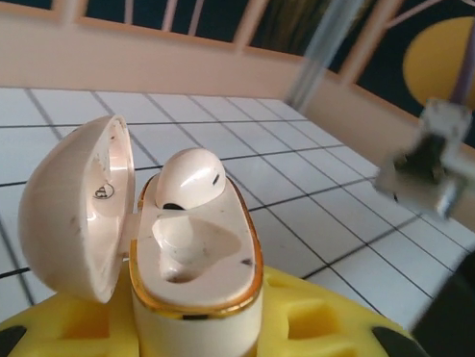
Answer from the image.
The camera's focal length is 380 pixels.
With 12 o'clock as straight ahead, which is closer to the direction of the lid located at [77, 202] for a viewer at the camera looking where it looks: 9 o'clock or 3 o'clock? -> 9 o'clock
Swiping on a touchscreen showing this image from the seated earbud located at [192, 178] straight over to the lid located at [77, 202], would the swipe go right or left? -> Left
